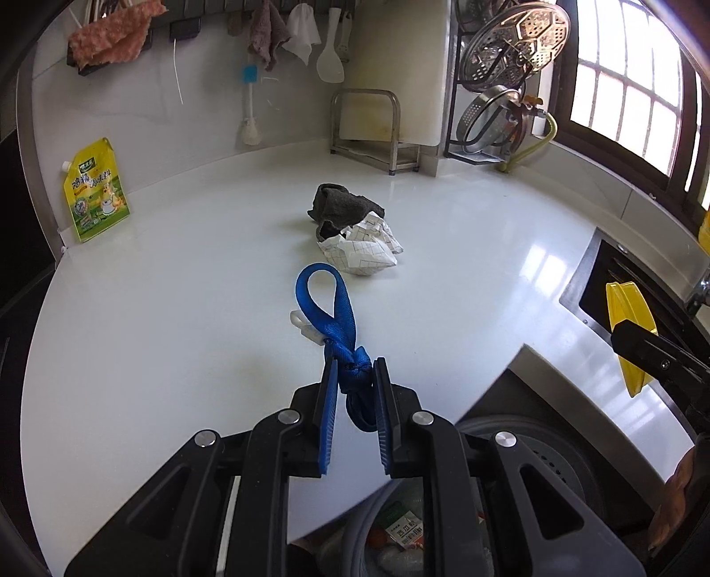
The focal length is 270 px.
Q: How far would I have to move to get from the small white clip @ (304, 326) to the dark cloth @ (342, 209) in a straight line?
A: roughly 183 mm
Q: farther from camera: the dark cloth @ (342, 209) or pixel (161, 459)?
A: The dark cloth @ (342, 209), by depth.
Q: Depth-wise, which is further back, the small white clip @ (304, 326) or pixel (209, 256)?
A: Probably pixel (209, 256).
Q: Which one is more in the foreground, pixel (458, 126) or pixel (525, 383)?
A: Pixel (525, 383), I think.
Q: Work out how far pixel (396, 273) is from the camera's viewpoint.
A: Depth: 262 mm.
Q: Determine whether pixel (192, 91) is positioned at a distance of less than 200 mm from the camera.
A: No
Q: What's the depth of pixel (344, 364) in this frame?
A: Roughly 124 mm.
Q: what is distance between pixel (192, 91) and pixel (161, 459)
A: Straight line: 578 mm.
